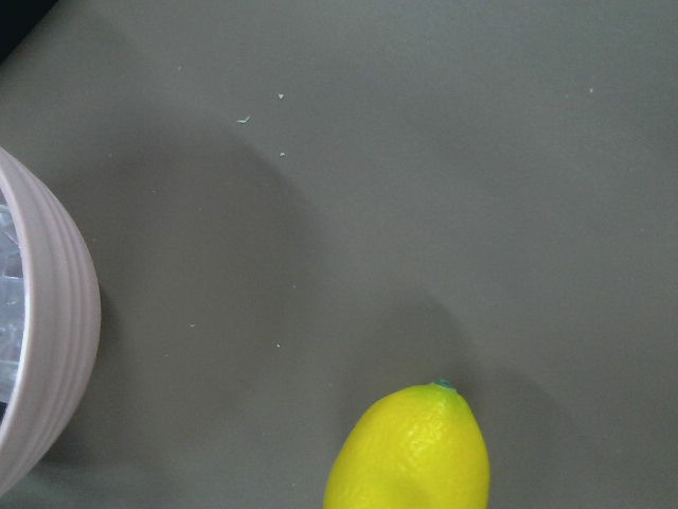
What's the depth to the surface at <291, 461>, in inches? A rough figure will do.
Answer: The surface at <291, 461> sits about 10 in away.
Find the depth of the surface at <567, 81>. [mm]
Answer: Depth: 246 mm.
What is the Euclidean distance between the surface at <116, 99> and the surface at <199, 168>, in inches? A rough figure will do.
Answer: Around 3 in, point to point.
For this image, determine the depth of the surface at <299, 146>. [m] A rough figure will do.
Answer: It's roughly 0.27 m from the lens.
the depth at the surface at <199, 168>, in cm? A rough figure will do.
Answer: Looks like 27 cm.
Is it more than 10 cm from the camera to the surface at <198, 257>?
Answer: yes
